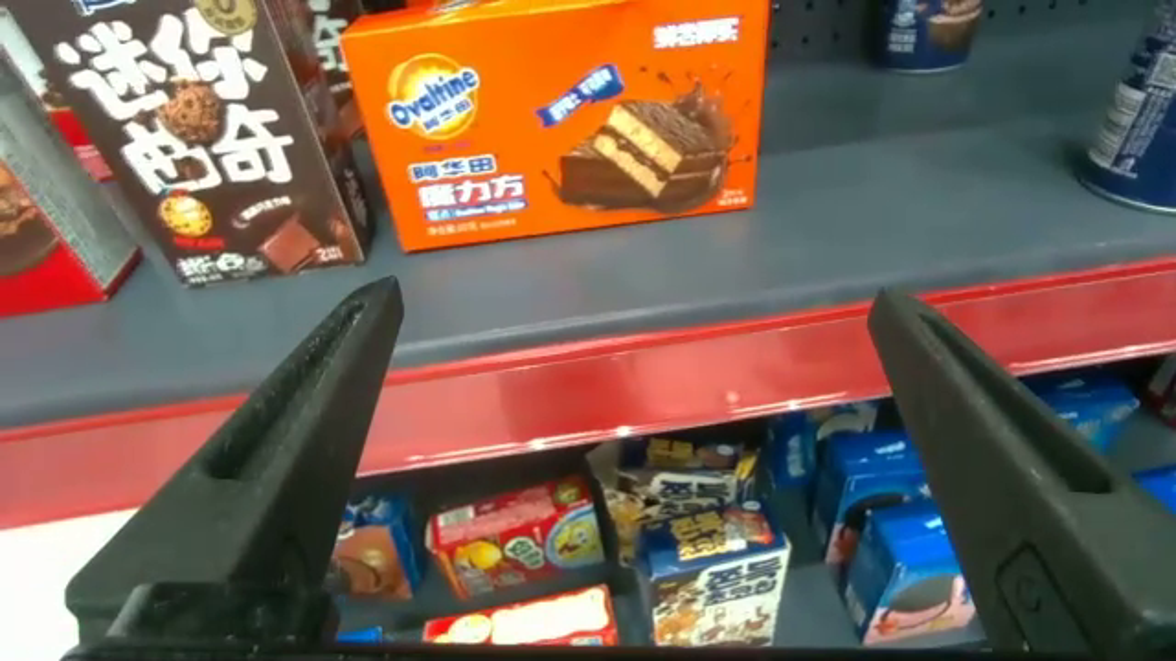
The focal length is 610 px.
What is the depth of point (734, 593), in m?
0.455
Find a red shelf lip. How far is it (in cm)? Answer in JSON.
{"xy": [557, 395], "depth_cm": 23.8}
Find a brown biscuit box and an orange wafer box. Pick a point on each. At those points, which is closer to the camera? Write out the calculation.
Brown biscuit box: pixel (190, 79), depth ≈ 23.1 cm
Orange wafer box: pixel (561, 111), depth ≈ 26.0 cm
Compare the depths: 23.1 < 26.0
Answer: brown biscuit box
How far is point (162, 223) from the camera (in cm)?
27.2
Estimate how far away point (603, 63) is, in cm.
25.0
